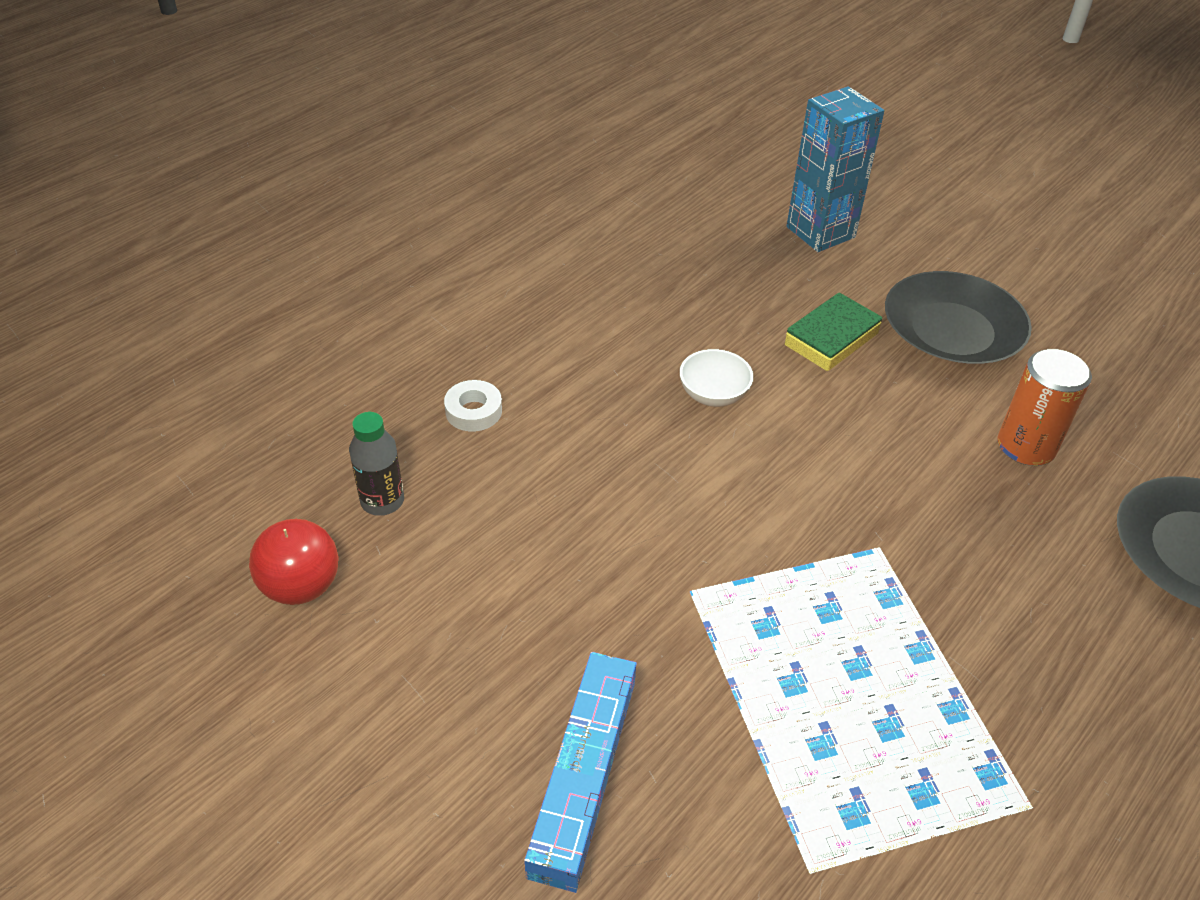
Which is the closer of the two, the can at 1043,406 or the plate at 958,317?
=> can
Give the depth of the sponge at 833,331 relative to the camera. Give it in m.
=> 1.34
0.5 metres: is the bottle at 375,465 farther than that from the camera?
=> yes
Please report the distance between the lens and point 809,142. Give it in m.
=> 1.42
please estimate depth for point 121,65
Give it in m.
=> 1.81
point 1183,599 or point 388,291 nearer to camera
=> point 1183,599
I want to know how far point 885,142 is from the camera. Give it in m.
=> 1.70
